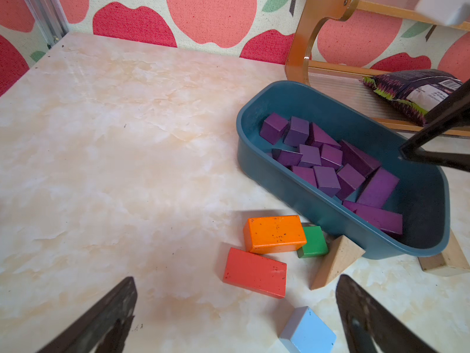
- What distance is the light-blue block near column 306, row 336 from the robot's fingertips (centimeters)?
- roughly 11.3 centimeters
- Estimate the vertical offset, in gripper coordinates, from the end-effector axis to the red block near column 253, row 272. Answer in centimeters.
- down by 8.0 centimeters
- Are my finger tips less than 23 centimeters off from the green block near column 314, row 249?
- yes
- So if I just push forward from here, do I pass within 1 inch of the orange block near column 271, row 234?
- no
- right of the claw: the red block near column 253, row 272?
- yes
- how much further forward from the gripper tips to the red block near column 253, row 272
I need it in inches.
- roughly 2.7 inches
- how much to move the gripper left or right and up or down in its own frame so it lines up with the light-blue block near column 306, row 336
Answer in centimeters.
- right by 5.9 centimeters / down by 9.4 centimeters
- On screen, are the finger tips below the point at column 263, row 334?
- no
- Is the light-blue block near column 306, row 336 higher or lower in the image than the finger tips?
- lower
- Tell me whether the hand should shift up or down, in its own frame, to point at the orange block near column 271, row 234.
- down
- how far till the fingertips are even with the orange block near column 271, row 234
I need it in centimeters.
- roughly 9.1 centimeters
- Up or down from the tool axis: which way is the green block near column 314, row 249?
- down
